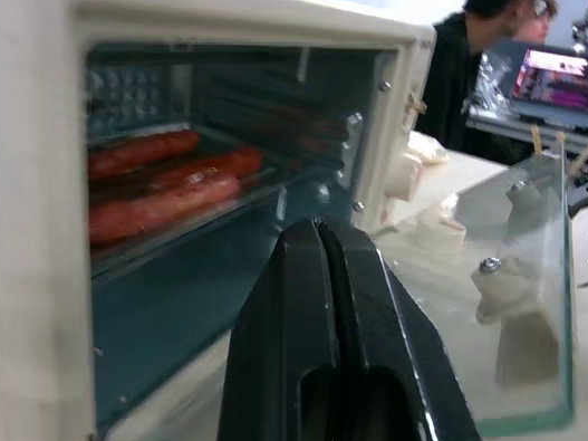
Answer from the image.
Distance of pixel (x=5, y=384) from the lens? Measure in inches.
It's about 5 in away.

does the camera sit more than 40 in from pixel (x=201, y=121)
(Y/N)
N

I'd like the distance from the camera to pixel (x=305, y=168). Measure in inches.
Close to 16 in.

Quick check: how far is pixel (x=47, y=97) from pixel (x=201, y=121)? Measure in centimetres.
That's roughly 36 cm.

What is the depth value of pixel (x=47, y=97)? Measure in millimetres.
Maybe 103 mm.

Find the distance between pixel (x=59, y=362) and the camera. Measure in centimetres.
Depth: 13 cm.

